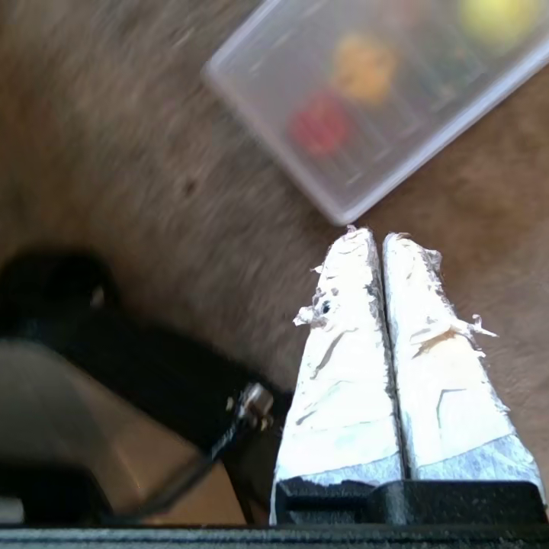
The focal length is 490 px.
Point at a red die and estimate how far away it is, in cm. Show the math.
Location: (318, 126)
Edge pixels: (302, 146), (343, 105)
Apparent span = √((343 − 302)² + (146 − 105)²) = 58 px
True span ≈ 5.2 cm
Distance from the camera = focal length × true span ÷ apparent span = 490 × 5.2 ÷ 58 = 43.9 cm
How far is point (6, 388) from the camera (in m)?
0.328
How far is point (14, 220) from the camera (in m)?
0.560
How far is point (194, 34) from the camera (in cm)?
48.1
